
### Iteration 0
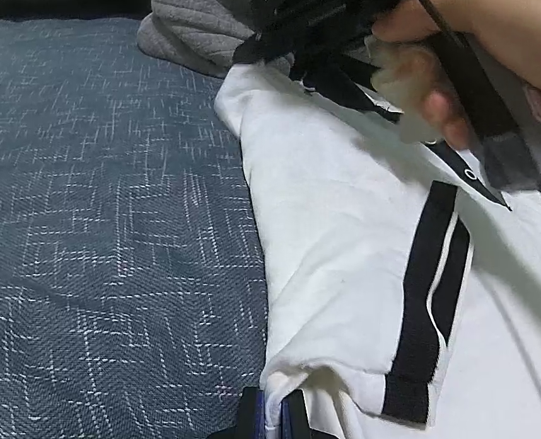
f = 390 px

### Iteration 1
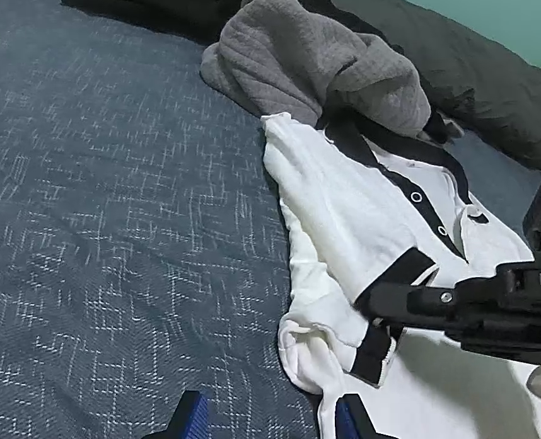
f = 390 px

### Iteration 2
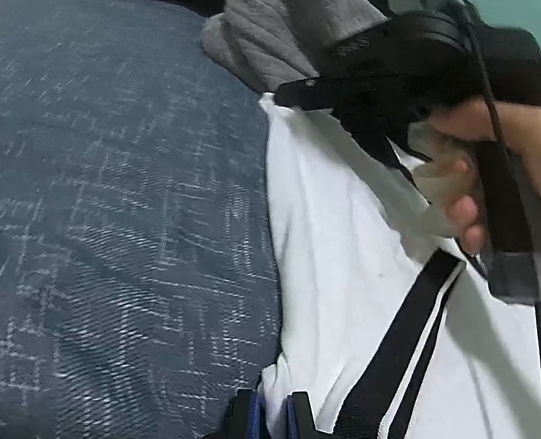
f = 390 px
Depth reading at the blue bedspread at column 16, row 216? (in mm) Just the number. 138
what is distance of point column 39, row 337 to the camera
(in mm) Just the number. 109
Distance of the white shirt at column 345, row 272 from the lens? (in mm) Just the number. 194
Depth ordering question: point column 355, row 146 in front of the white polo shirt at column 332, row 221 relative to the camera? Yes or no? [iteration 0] no
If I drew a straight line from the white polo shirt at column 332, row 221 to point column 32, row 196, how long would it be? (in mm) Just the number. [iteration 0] 144
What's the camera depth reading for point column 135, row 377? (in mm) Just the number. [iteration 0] 112
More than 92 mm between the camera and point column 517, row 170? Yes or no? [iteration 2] yes
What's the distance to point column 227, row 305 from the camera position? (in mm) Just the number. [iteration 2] 159
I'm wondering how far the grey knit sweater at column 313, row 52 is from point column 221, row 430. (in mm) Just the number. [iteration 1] 379
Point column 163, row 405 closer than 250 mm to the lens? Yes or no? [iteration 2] yes
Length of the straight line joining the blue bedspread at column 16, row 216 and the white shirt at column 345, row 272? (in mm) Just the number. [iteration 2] 157
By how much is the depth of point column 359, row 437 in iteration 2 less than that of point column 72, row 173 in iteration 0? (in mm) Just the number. 57
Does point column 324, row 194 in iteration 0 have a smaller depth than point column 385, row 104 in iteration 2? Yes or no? yes
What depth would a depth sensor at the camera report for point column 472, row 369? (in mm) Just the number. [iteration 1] 258
